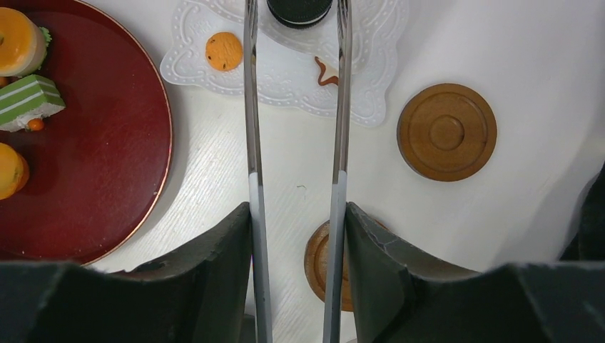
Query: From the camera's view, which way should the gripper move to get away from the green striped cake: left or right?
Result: right
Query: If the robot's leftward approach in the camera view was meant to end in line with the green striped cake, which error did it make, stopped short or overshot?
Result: stopped short
